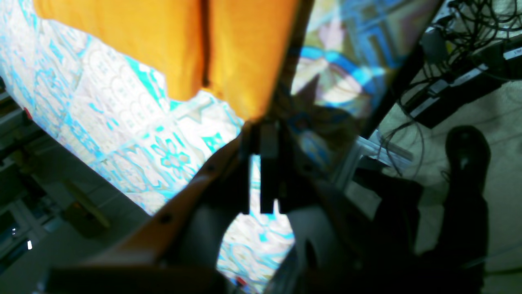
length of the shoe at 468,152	7.2 in
